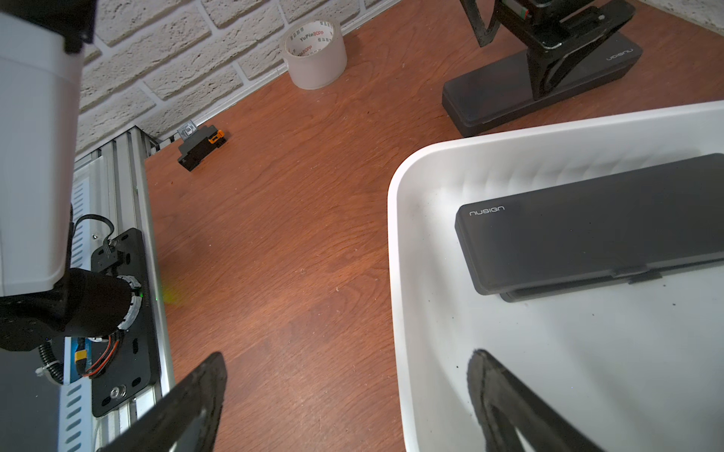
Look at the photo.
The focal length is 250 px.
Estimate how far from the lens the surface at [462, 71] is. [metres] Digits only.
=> 0.348
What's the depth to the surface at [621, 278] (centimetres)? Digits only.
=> 19.7
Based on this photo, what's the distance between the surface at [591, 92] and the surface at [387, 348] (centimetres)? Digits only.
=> 34.1
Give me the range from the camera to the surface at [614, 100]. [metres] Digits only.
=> 0.272
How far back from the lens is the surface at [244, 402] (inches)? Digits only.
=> 9.7
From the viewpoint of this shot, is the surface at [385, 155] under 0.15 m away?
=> no
